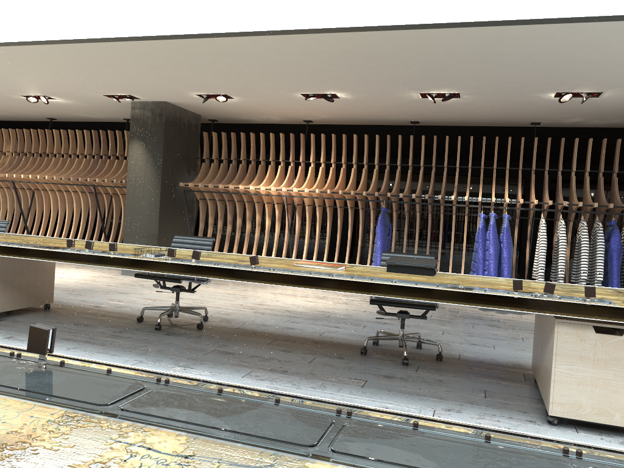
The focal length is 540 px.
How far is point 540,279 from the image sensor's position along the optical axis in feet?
23.3

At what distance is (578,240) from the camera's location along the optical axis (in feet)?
24.0

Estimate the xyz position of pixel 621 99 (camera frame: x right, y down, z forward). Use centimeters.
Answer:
(371, -151, 647)

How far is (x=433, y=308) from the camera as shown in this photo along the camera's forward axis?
4270mm

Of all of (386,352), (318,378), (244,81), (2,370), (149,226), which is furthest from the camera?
(149,226)

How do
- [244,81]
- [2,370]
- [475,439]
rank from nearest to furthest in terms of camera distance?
[475,439], [2,370], [244,81]

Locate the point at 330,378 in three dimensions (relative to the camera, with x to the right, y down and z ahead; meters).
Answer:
(0.13, 1.09, 3.81)

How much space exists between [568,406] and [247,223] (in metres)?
6.89

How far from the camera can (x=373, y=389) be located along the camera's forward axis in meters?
3.64

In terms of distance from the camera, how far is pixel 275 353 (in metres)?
4.40

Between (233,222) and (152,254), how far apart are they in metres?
13.1

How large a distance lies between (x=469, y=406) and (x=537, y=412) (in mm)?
424

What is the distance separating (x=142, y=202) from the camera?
28.0 feet

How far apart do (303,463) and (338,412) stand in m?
0.21

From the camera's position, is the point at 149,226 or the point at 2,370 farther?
the point at 149,226

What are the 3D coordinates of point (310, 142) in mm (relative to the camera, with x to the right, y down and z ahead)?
(-37, -1978, 13062)

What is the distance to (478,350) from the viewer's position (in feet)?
16.4

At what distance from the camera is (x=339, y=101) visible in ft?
25.0

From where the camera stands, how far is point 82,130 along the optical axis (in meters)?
13.4

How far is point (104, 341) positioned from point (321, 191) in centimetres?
463

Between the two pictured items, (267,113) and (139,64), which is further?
(267,113)

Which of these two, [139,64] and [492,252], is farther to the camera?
[492,252]

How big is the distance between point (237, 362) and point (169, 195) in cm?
516
